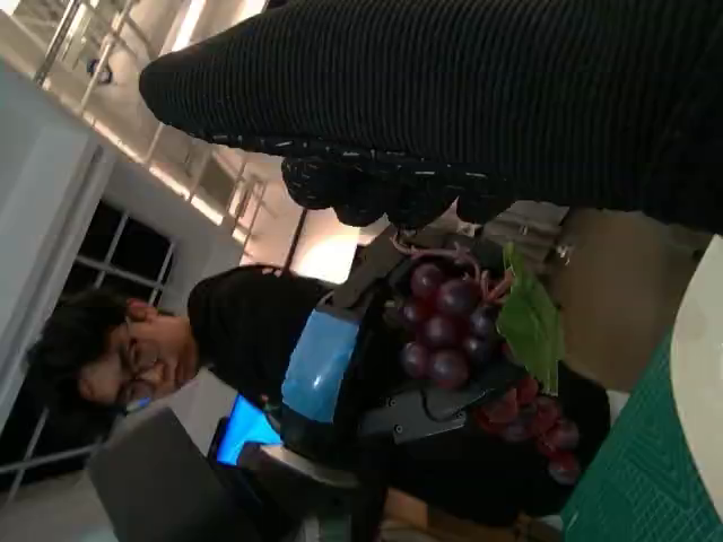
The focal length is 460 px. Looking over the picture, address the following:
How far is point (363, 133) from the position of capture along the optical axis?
0.08 meters

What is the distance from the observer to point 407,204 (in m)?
0.14

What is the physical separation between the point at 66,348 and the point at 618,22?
0.73 meters

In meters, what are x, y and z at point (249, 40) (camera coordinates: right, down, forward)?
(-0.021, -0.043, 0.085)

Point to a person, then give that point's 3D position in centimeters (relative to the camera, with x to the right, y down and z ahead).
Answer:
[171, 339], at (-29.4, 10.9, 70.5)

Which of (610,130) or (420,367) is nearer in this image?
(610,130)

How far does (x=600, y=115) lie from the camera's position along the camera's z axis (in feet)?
0.21

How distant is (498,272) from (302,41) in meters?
0.14

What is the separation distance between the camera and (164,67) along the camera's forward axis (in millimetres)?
90

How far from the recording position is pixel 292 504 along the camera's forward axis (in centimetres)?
18.0

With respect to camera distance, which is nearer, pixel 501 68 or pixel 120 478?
pixel 501 68

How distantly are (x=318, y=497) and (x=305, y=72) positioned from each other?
164 mm

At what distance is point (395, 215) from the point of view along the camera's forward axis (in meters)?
0.14

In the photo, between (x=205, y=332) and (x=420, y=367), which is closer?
(x=420, y=367)

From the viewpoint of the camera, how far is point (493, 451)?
25.51 inches

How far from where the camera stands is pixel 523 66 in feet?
0.22

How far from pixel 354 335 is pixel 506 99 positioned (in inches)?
5.49

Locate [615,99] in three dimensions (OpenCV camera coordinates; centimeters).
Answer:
(3.5, -2.3, 6.2)
